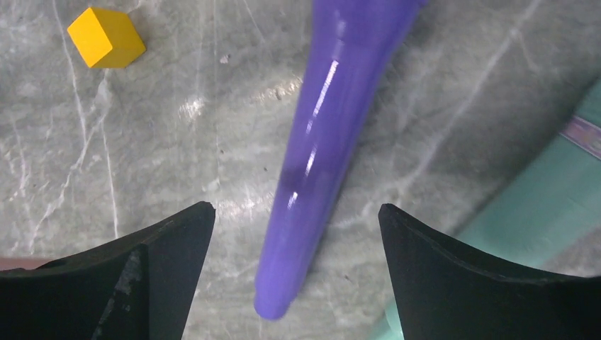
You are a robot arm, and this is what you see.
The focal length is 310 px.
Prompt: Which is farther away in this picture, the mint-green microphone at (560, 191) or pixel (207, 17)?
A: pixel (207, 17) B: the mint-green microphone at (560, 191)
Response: A: pixel (207, 17)

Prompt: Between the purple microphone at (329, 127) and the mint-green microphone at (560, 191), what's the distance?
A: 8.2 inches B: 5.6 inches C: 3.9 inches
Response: C: 3.9 inches

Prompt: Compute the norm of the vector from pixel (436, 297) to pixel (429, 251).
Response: 0.5 inches.

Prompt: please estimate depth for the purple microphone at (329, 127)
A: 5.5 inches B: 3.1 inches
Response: A: 5.5 inches

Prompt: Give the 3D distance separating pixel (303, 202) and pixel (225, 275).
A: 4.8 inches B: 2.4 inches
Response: A: 4.8 inches

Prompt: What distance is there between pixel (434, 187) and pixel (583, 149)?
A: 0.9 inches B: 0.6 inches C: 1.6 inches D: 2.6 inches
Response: D: 2.6 inches

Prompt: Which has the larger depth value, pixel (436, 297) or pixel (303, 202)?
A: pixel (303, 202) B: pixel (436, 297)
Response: A: pixel (303, 202)

